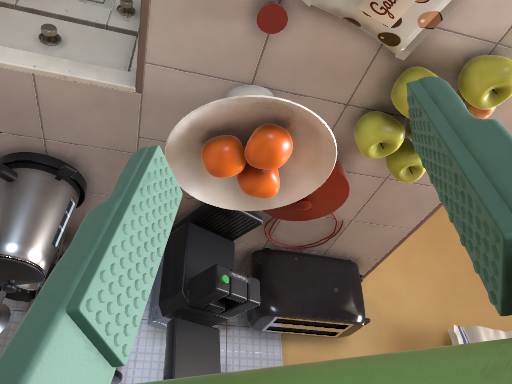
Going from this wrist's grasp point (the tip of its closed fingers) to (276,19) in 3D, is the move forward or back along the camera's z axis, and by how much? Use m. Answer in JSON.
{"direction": "forward", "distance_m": 0.441}

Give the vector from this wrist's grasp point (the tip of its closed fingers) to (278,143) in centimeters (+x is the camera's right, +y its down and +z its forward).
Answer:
(2.3, -5.2, 46.8)

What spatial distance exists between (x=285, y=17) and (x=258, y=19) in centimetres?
3.7

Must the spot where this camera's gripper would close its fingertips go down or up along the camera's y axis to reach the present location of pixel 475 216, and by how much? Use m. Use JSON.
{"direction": "down", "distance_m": 0.023}

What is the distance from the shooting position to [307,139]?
0.668 metres

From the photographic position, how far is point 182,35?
62.9 cm

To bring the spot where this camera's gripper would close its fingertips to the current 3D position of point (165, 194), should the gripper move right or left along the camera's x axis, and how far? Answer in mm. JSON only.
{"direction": "left", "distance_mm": 39}

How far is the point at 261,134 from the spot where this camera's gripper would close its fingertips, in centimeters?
47.2

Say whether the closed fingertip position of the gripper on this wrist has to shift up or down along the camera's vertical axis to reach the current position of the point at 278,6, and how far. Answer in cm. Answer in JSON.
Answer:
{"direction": "up", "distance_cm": 23.3}

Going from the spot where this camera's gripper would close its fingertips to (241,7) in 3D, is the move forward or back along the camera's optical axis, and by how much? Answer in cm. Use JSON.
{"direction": "forward", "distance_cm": 45.2}

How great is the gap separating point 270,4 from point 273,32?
1.63 inches

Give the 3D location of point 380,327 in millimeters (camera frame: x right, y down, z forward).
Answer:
(379, 412, 1282)

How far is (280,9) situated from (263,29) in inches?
1.47

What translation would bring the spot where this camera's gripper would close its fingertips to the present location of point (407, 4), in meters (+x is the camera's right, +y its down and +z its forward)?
(0.193, -0.232, 0.418)

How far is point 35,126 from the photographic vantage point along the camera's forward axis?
0.766m

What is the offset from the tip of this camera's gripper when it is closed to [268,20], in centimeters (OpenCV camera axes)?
(0.8, -22.0, 44.2)

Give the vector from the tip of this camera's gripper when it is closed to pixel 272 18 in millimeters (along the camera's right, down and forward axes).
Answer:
(14, -222, 440)

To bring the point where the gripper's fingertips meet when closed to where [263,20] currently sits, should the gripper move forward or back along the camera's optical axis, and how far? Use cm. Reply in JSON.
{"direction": "forward", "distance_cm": 44.2}

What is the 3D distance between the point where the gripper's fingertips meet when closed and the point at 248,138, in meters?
0.537

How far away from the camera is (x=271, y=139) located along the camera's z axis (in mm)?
610
